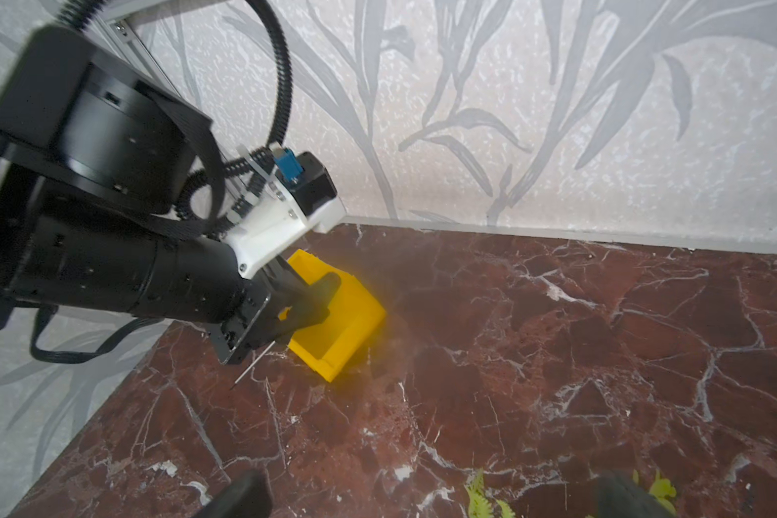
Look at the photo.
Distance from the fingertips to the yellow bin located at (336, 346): 380 millimeters.
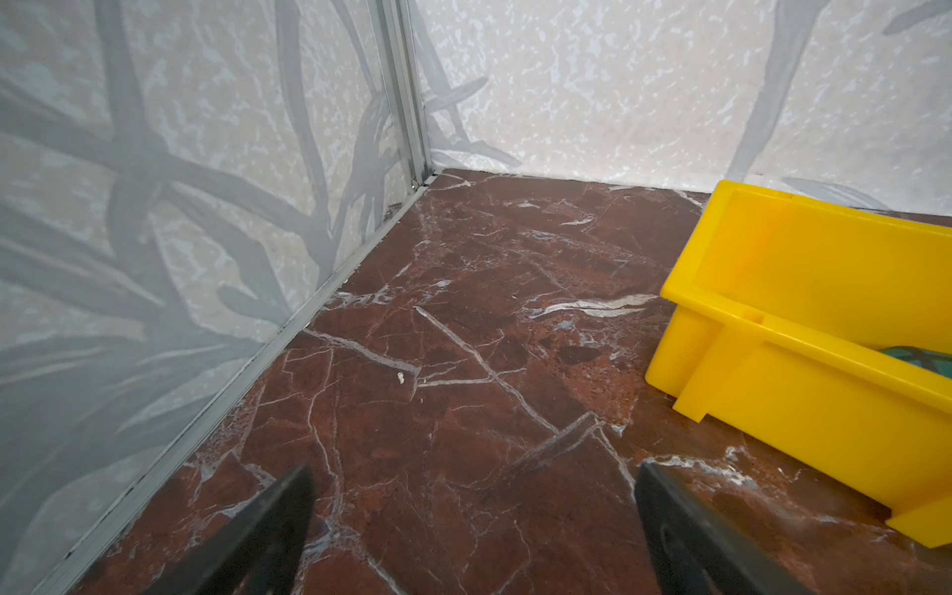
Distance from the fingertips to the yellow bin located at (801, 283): 244 millimeters.
